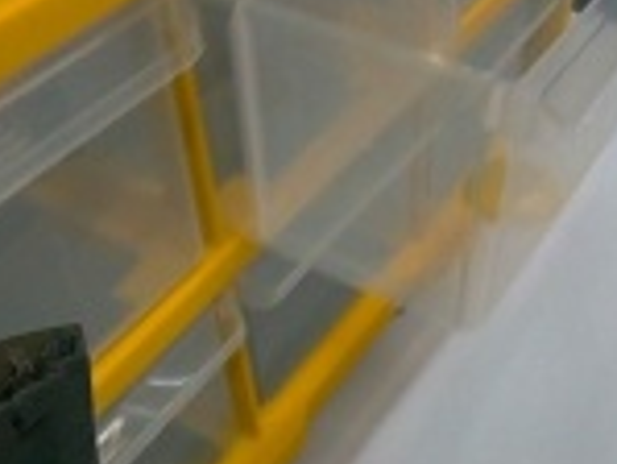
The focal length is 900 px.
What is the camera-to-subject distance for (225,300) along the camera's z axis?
271mm

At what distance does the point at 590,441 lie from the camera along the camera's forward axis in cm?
34.6

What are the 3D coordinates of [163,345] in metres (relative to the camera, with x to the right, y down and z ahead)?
(-0.038, 0.032, 0.253)

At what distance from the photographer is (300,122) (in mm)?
219

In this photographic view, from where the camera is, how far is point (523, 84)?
18.2cm

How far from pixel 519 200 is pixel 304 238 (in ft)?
0.204

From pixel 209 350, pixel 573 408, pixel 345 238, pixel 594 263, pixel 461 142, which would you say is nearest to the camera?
pixel 461 142

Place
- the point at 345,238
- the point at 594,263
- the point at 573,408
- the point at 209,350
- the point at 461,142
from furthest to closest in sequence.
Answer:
the point at 594,263, the point at 573,408, the point at 209,350, the point at 345,238, the point at 461,142

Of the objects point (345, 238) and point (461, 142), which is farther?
point (345, 238)

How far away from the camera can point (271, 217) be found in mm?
249

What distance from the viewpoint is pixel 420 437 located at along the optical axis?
35.4 cm

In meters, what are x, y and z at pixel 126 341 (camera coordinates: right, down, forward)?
(-0.046, 0.029, 0.243)

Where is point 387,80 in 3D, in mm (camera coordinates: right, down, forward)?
(18, -32, 196)

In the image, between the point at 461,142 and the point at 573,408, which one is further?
the point at 573,408

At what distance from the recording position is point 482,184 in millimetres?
199

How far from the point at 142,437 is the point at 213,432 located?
0.204 feet

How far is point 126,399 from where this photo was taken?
0.244m

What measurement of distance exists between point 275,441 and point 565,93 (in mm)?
191

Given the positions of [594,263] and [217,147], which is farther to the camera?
[594,263]

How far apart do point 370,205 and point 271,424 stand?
138 mm

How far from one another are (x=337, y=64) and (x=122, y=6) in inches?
1.81

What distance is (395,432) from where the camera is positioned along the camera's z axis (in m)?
0.357

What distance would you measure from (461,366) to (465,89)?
0.216 meters
